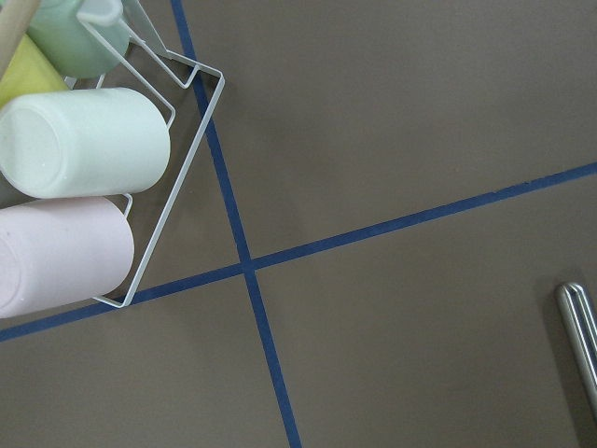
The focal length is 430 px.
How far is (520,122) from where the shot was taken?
40.0 centimetres

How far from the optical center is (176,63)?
0.404 metres

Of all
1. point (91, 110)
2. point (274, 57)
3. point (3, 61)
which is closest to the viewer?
point (3, 61)

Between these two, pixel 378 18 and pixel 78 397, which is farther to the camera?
pixel 378 18

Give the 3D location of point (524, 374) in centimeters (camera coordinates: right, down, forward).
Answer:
(19.9, 13.0, 38.1)

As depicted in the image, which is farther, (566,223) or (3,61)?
(566,223)

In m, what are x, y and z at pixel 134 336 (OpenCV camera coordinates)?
(-0.145, 0.097, 0.384)

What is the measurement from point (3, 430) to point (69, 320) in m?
0.111

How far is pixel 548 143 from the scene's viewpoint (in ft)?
1.307

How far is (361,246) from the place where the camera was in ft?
1.280

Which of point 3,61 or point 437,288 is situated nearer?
point 3,61

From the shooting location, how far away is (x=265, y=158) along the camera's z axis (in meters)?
0.397

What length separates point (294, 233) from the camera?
39.2 centimetres

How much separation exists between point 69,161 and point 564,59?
42.9 cm

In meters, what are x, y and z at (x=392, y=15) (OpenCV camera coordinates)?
(0.088, -0.199, 0.409)

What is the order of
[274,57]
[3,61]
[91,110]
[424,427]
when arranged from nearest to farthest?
1. [3,61]
2. [91,110]
3. [424,427]
4. [274,57]

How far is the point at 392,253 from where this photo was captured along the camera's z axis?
390mm

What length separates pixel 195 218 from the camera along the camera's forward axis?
0.392 meters

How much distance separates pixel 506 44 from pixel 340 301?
286mm

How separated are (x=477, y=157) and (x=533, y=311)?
14.6 cm

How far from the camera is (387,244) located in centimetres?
39.0

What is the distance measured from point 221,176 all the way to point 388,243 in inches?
6.41

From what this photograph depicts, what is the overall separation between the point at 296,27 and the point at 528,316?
1.111 ft
